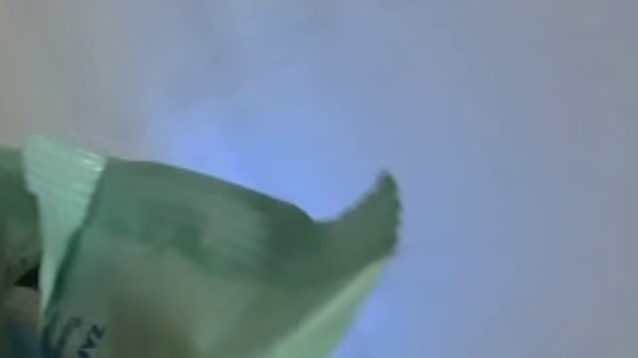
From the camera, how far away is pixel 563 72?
0.197m

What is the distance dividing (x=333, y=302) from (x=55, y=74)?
0.374 ft

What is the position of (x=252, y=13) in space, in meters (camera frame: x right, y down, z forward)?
(-0.016, -0.037, 0.178)

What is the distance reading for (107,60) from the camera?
176mm

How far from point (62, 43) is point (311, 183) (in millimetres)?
70

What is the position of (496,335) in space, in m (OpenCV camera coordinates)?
(0.048, 0.045, 0.230)

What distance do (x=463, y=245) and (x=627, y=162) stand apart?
0.042 metres

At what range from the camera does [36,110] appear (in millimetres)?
178

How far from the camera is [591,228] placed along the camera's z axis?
21.8cm

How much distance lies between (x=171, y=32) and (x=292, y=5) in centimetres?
2.8

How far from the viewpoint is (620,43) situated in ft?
0.645

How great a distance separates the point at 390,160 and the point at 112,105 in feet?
0.228

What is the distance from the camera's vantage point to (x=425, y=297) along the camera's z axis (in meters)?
0.220

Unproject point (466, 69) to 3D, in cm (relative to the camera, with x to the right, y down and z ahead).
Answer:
(3.2, -2.5, 19.3)

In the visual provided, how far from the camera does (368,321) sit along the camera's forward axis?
220 mm

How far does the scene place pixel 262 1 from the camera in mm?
177

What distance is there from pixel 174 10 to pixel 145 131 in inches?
1.17

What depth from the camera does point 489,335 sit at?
22.9 cm
